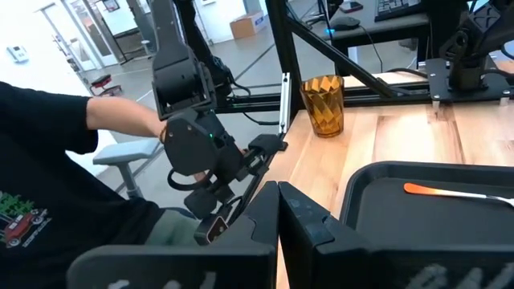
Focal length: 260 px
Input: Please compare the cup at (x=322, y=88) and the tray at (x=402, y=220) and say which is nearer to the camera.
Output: The tray
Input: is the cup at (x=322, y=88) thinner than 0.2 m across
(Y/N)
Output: Y
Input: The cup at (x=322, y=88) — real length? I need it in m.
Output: 0.129 m
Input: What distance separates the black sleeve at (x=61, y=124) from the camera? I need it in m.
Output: 0.519 m
